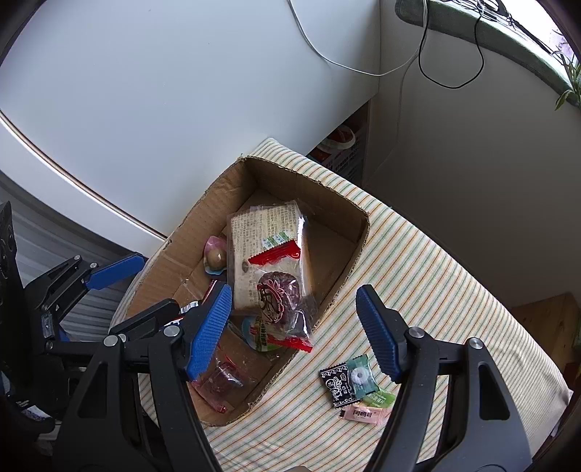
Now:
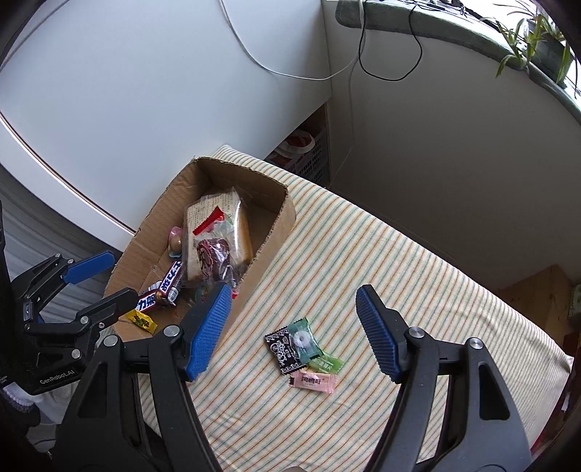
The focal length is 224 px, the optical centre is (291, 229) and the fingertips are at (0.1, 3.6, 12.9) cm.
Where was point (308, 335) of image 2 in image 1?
[367, 372]
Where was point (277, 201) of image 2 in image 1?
[349, 224]
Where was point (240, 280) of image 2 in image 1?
[309, 318]
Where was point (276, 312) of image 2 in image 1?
[334, 346]
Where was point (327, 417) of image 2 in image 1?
[370, 444]
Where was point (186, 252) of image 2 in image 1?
[233, 274]
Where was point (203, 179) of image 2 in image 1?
[249, 180]
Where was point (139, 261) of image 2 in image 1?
[168, 276]
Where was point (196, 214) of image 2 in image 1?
[245, 229]
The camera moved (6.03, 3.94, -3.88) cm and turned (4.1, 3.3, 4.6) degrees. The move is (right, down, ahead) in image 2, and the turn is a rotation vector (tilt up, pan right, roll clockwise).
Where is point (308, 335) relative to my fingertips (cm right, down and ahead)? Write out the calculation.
Match in image 1: (367, 372)
Lens distortion: too large to triangulate
Estimated depth: about 21.4 cm
Right of the camera: about 1.8 cm
Down from the camera: about 11.0 cm
Offset = (right, down, depth) - fingertips = (1.8, 11.0, 21.4) - (0.1, 3.6, 12.9) = (1.7, 7.4, 8.5) cm
Between the fingers? no
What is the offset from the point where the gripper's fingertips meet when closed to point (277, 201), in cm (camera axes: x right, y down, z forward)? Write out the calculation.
Match in image 1: (349, 224)
Lens distortion: small
Without the rotation = (349, 224) rotated by (-4.1, -3.3, -4.6) degrees = (336, 236)
Parallax in x = 336 - 277 = 59 px
Pixels from centre = 336 - 291 = 45 px
Depth = (focal length * move right - pixels from centre * move ahead) / parallax = (224 * 6.03 - 45 * (-3.88)) / 59 = (1350.72 - (-174.6)) / 59 = 1525.32 / 59 = 25.9 cm
Right of the camera = (x - centre x) * depth / focal length = (277 - 291) * 25.9 / 224 = -1.6 cm
Down from the camera = (y - centre y) * depth / focal length = (201 - 229) * 25.9 / 224 = -3.2 cm
Offset = (right, down, depth) - fingertips = (-1.6, -3.2, 25.9) - (0.1, 3.6, 12.9) = (-1.7, -6.8, 13.0) cm
Between the fingers? no
